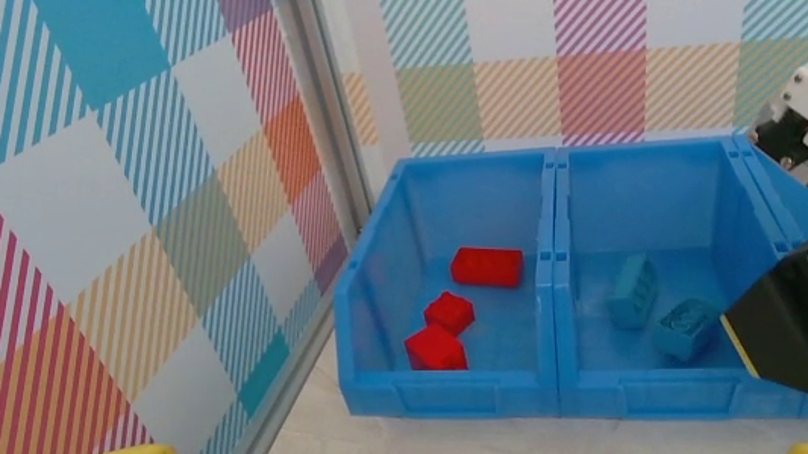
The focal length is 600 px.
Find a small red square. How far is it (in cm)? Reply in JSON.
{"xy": [452, 313], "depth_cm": 51.6}
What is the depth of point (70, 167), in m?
0.354
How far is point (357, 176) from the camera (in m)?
0.709
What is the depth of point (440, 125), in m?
0.672
